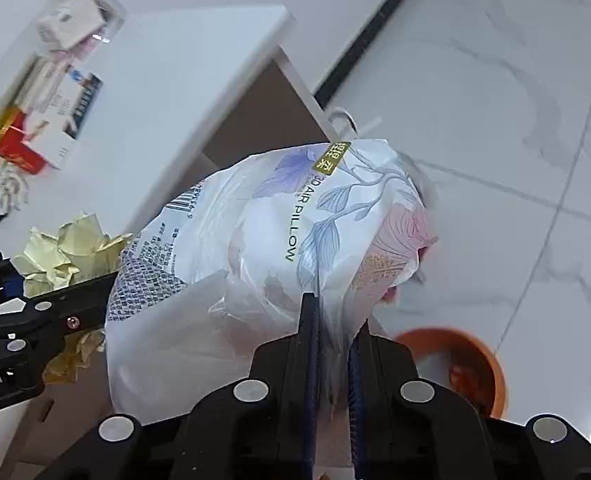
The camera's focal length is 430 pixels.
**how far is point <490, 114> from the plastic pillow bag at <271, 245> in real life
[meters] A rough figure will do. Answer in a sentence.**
The segment joining the plastic pillow bag at <271, 245> and point <490, 114> has a length of 1.10 meters.

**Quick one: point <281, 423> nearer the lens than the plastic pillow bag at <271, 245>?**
yes

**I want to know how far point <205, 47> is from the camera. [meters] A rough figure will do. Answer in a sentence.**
Point <205, 47> sits 0.41 meters from the camera.

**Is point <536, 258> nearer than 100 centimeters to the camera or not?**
yes

